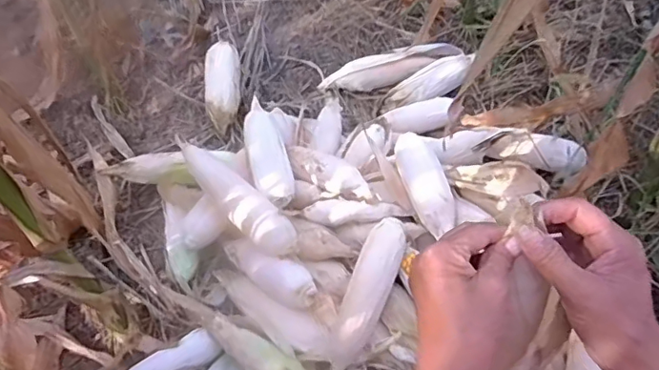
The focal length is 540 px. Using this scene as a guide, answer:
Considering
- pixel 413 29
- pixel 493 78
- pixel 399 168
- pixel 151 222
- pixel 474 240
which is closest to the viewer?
pixel 474 240

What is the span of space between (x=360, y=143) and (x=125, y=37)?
0.692 meters

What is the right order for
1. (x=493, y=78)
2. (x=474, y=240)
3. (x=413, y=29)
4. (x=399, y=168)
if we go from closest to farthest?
(x=474, y=240)
(x=399, y=168)
(x=493, y=78)
(x=413, y=29)

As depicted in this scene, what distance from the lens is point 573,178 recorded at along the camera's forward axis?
0.879 m

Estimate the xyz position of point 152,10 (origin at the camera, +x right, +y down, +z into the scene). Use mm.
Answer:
(-441, -436, 1365)

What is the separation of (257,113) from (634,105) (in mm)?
584

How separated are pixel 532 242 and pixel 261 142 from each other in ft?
1.986

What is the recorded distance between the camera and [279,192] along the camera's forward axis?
0.869 metres

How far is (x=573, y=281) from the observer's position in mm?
355

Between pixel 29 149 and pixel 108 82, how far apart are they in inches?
23.50

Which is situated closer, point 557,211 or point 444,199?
point 557,211

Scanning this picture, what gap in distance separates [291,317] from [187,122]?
1.665 feet

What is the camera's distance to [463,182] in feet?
2.772

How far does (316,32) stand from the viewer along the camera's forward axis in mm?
1281

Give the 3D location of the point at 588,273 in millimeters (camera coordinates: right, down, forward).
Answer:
(176, 60, 360)

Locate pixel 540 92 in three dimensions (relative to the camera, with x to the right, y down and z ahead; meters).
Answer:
(0.409, -0.179, 1.032)

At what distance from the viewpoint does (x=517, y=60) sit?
1.132 meters

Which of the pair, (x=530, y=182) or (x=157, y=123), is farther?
(x=157, y=123)

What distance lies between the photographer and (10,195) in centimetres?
61.7

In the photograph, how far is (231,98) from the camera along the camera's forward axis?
1.082 meters

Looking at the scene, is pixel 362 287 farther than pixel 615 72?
No

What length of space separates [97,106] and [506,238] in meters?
1.012

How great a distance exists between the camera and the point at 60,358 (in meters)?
0.844
